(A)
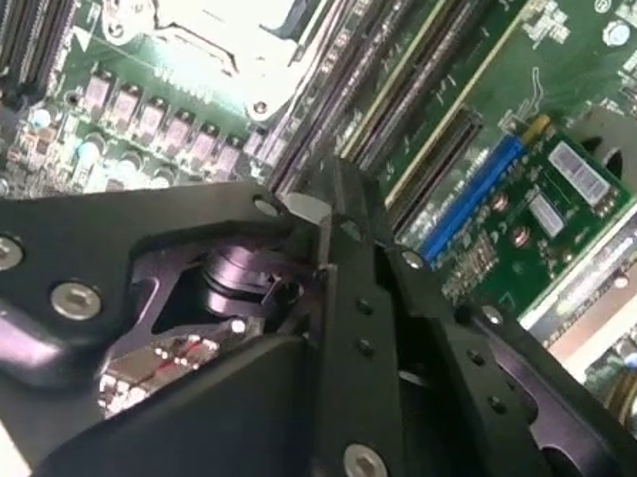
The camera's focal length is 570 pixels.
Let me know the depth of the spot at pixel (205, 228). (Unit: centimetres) Roughly 10 cm
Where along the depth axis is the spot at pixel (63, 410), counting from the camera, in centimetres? Roughly 7 cm
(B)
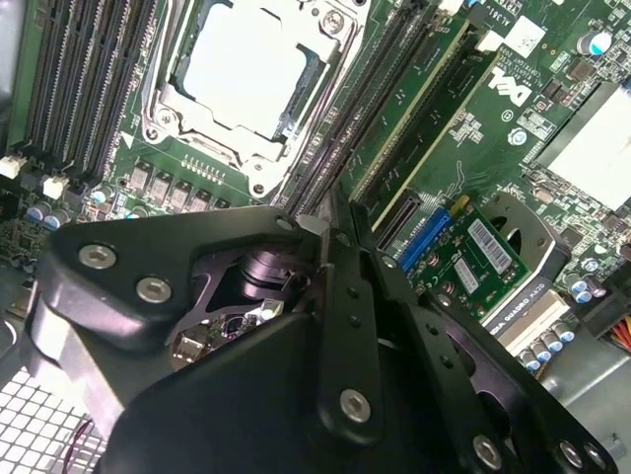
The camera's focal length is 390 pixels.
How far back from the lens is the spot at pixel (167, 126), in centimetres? Roughly 18 cm
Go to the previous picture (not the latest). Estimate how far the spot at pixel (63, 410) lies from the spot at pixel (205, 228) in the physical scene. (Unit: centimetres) Roughly 4 cm
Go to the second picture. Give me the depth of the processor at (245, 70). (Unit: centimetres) Roughly 16 cm
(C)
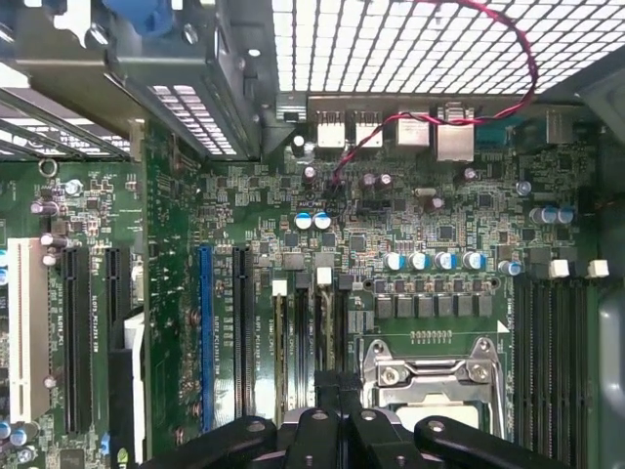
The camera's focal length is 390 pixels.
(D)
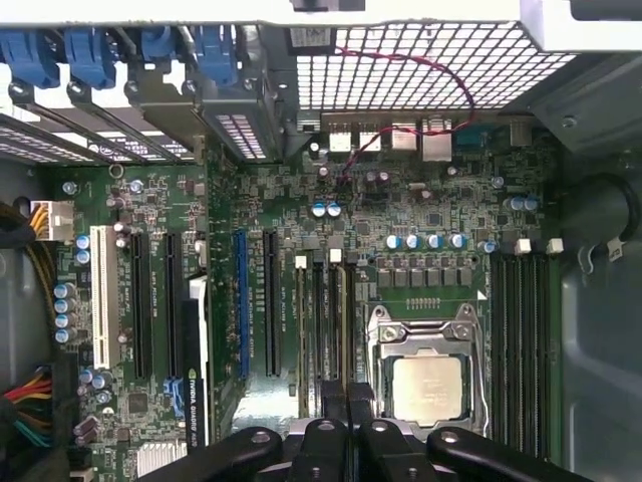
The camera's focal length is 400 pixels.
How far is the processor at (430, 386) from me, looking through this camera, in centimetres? Roughly 25 cm
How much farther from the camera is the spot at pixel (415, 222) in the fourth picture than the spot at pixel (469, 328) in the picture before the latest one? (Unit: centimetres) 5 cm
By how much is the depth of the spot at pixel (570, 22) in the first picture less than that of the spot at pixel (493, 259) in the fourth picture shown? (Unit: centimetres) 7 cm
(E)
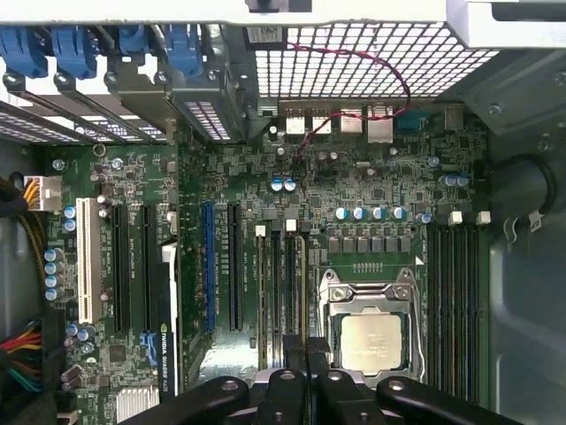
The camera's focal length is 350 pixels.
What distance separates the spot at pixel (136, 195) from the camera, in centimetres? Roughly 25 cm
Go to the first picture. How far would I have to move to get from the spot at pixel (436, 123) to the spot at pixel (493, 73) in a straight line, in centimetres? Roughly 3 cm
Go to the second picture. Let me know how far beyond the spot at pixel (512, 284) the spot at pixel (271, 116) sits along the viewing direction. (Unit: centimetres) Roughly 4 cm
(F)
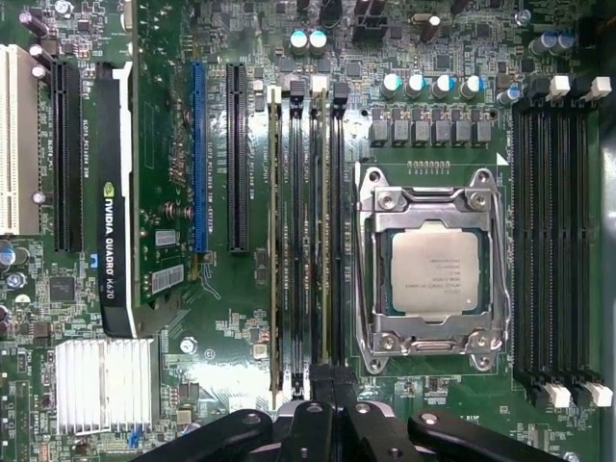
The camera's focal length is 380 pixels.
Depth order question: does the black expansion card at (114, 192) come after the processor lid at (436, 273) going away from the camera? Nope
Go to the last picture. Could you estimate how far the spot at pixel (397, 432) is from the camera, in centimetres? Roughly 10 cm
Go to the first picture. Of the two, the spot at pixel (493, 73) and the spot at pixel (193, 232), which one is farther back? The spot at pixel (493, 73)
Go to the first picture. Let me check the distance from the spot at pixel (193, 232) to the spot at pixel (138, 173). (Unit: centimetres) Roughly 13 cm
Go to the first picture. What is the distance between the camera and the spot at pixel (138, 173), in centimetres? Roughly 22 cm
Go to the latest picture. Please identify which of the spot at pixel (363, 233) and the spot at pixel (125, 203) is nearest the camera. The spot at pixel (125, 203)
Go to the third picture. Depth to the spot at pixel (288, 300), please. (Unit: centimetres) Roughly 19 cm
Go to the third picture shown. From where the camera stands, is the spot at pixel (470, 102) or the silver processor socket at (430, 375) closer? The spot at pixel (470, 102)
